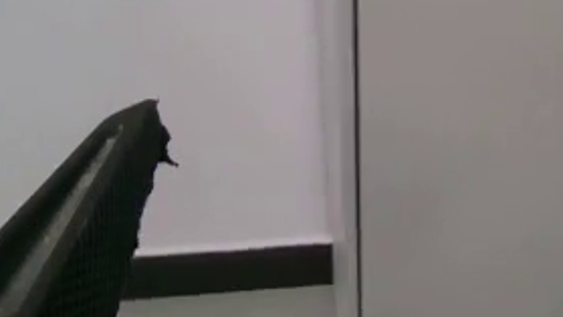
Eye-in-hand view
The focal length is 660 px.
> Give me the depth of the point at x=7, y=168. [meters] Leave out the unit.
0.696
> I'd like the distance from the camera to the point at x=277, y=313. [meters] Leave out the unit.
0.759
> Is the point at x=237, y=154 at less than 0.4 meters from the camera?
no
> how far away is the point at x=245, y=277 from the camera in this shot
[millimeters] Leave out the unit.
776
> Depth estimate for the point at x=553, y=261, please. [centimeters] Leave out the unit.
48.4
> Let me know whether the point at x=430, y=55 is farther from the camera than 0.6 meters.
no
